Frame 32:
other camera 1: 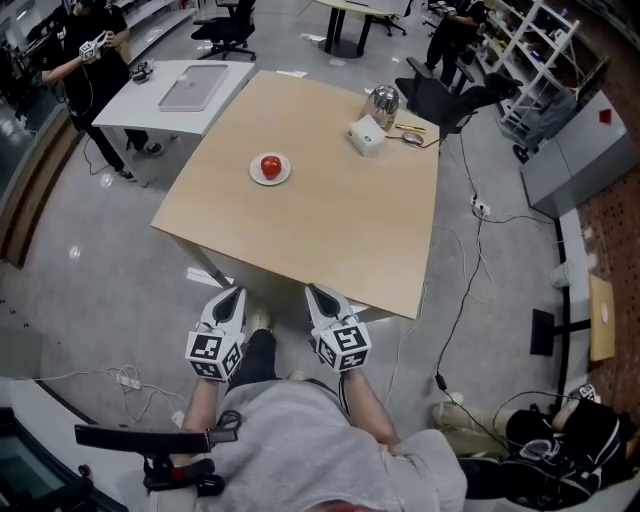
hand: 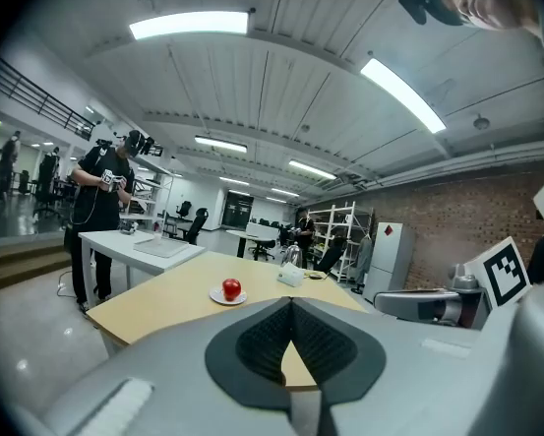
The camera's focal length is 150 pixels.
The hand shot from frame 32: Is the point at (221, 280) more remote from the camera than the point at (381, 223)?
No
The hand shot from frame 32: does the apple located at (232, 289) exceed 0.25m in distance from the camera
Yes
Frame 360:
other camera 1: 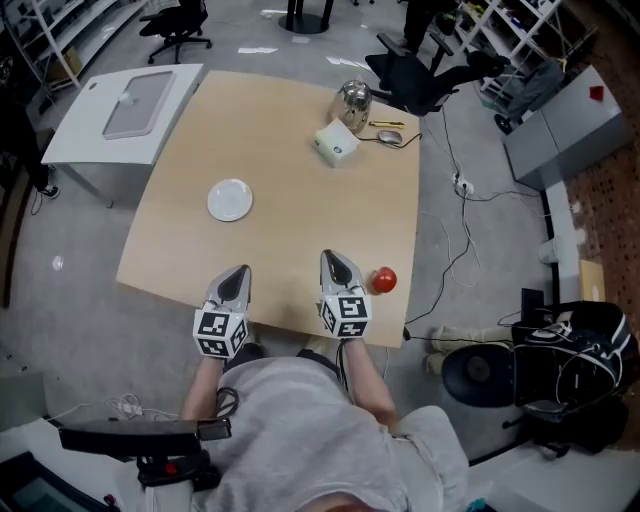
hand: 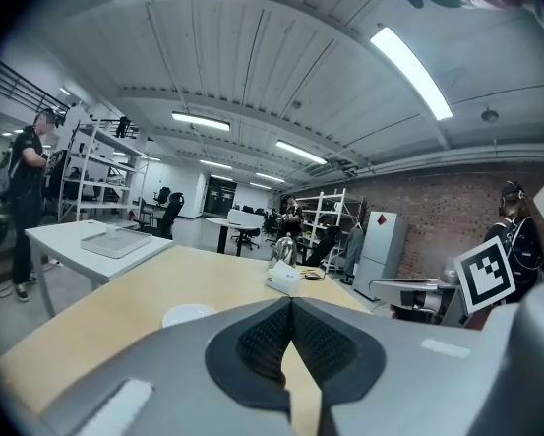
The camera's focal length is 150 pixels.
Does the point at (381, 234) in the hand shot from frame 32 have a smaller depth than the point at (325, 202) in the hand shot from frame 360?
Yes
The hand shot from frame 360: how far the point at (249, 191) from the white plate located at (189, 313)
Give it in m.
5.31
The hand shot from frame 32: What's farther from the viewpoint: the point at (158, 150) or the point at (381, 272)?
point at (158, 150)
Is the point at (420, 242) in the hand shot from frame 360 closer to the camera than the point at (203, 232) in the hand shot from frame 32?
Yes
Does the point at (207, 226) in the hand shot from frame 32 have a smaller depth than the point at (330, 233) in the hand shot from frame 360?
No
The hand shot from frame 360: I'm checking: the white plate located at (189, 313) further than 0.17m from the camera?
Yes
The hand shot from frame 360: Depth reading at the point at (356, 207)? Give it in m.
3.36
